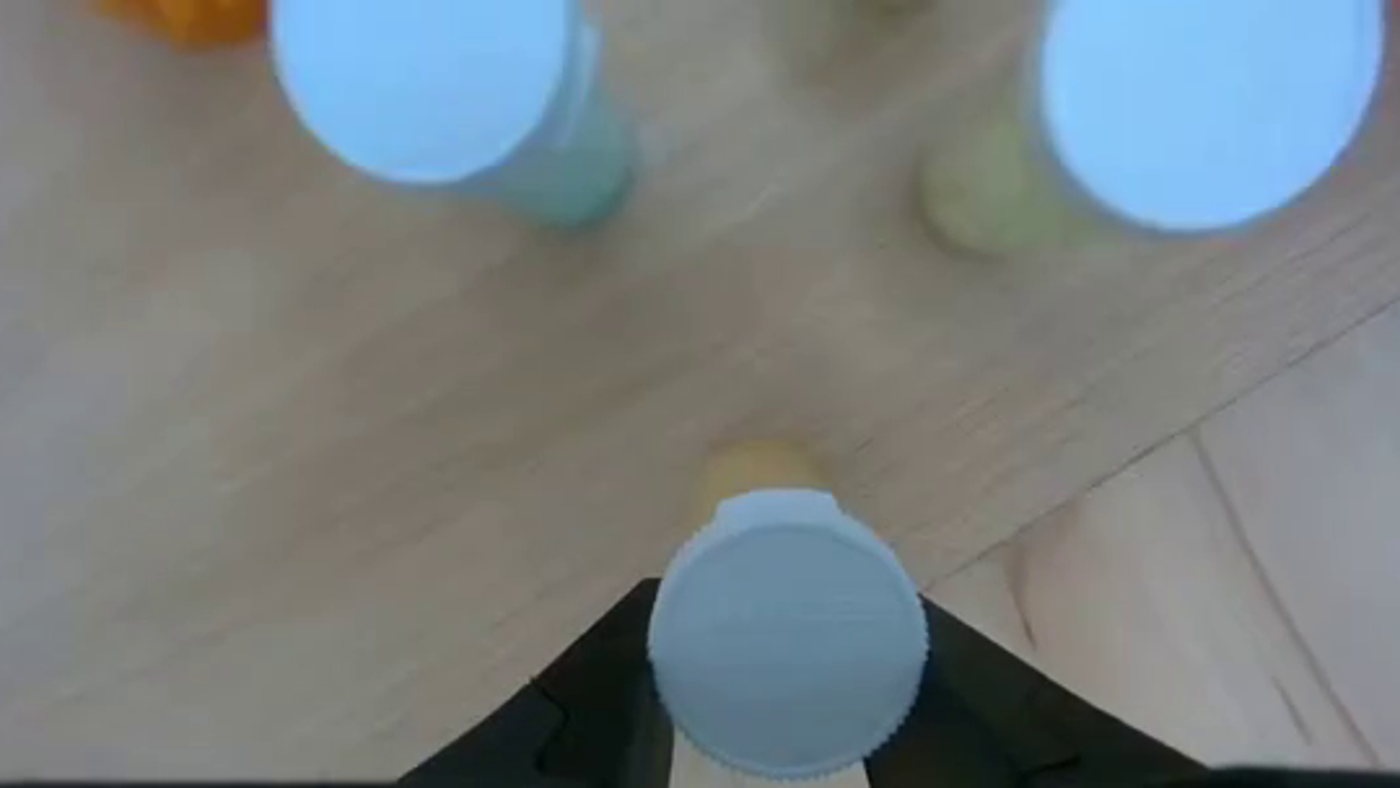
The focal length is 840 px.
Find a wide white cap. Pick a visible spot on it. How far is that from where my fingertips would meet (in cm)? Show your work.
Where the fingertips would meet: pixel (755, 616), depth: about 10.9 cm
Wide white cap: pixel (1204, 94), depth: about 6.5 cm
Ahead = object depth - fingertip depth = 6.5 - 10.9 = -4.4 cm
Right of the fingertips: about 3.1 cm
Down from the fingertips: about -4.8 cm
Straight-line distance = sqrt(ahead^2 + right^2 + down^2) = sqrt((-4.4)^2 + 3.1^2 + (-4.8)^2) = 7.2 cm
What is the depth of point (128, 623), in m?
0.154
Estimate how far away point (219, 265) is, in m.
0.139
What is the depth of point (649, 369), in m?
0.136
